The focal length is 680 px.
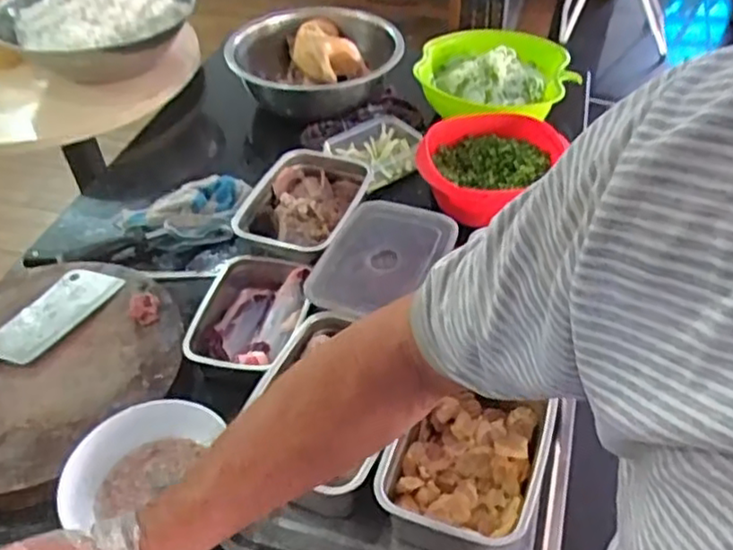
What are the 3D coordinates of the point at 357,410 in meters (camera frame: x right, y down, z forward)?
(-0.005, 0.089, 0.444)

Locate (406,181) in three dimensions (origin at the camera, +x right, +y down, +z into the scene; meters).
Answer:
(0.066, -0.155, 1.118)

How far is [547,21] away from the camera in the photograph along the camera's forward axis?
105.45 inches

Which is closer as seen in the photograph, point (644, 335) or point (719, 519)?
point (719, 519)

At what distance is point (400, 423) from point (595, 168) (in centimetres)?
24.5

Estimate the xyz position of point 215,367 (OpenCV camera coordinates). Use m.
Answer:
(-0.174, 0.107, 0.792)

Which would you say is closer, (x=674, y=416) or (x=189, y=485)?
(x=674, y=416)

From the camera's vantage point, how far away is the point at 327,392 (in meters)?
0.44

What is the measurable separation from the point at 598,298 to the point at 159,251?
31.41 inches

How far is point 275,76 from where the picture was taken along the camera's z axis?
1.33m

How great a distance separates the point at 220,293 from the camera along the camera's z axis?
0.91 m

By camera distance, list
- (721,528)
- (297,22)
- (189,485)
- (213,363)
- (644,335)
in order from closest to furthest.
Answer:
(721,528) < (644,335) < (189,485) < (213,363) < (297,22)

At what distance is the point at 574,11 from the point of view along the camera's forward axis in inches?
97.84

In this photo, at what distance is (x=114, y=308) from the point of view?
2.833 feet

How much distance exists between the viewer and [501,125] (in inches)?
43.06

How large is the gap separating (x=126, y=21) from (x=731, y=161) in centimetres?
117.3

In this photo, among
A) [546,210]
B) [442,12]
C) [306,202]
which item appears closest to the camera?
[546,210]

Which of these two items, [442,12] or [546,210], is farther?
[442,12]

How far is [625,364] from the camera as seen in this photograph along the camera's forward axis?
0.27 meters

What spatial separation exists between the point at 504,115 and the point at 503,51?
0.16 metres

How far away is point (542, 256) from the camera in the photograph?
31.9 cm

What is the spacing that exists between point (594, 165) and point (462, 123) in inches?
31.78

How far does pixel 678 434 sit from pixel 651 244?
71mm
